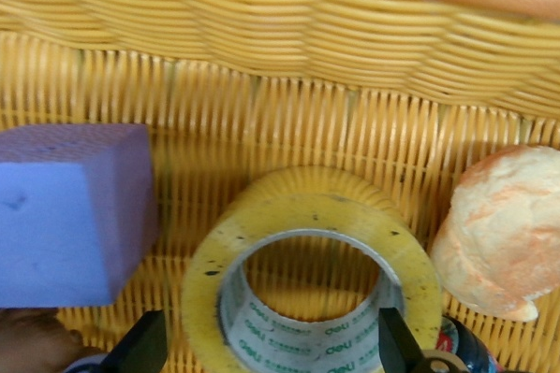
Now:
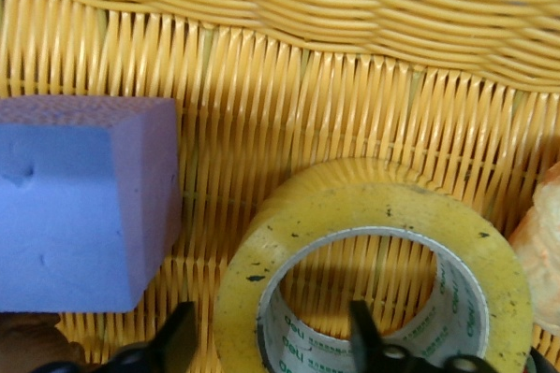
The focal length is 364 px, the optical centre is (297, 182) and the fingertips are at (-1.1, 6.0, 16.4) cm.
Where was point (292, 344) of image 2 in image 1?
[255, 326]
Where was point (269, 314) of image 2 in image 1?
[230, 302]
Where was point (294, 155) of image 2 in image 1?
[251, 165]
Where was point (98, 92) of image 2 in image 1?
[80, 117]
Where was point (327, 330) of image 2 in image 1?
[290, 314]
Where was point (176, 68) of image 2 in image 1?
[144, 95]
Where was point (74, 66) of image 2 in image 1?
[57, 97]
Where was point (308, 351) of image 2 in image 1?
[270, 332]
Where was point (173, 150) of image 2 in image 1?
[146, 168]
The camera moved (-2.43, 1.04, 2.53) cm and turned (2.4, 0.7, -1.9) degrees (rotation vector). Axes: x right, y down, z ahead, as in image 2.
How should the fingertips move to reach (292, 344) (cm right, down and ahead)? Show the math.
In image 1: (255, 326)
Lens distortion: small
Corrected for the turn = (255, 326) rotated by (-2.4, -0.7, 1.9) degrees = (245, 343)
Disparity in x = 245 − 292 = -47 px
Pixels from centre = 245 − 297 = -52 px
Depth = (focal length × move right − pixels from centre × move ahead) ÷ disparity = (364 × (-2.43) − (-52) × 2.53) ÷ (-47) = (-884.52 − (-131.56)) ÷ (-47) = -752.96 ÷ (-47) = 16.0 cm
Right of the camera = (x − centre x) × depth ÷ focal length = (292 − 297) × 16.0 ÷ 364 = -0.2 cm
Down from the camera = (y − centre y) × depth ÷ focal length = (344 − 182) × 16.0 ÷ 364 = 7.1 cm
From the fingertips = (right, down, depth) − fingertips = (-0.2, 7.1, 16.0) − (-1.1, 6.0, 16.4) = (0.9, 1.1, -0.4) cm
Between the fingers? maybe
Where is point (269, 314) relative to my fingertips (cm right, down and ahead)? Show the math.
In image 1: (230, 302)
Lens distortion: small
Corrected for the turn = (230, 302) rotated by (-2.4, -0.7, 1.9) degrees = (220, 317)
Disparity in x = 220 − 269 = -49 px
Pixels from centre = 220 − 297 = -77 px
Depth = (focal length × move right − pixels from centre × move ahead) ÷ disparity = (364 × (-2.43) − (-77) × 2.53) ÷ (-49) = (-884.52 − (-194.81)) ÷ (-49) = -689.71 ÷ (-49) = 14.1 cm
Right of the camera = (x − centre x) × depth ÷ focal length = (269 − 297) × 14.1 ÷ 364 = -1.1 cm
Down from the camera = (y − centre y) × depth ÷ focal length = (314 − 182) × 14.1 ÷ 364 = 5.1 cm
From the fingertips = (right, down, depth) − fingertips = (-1.1, 5.1, 14.1) − (-1.1, 6.0, 16.4) = (0.0, -0.9, -2.3) cm
Between the fingers? maybe
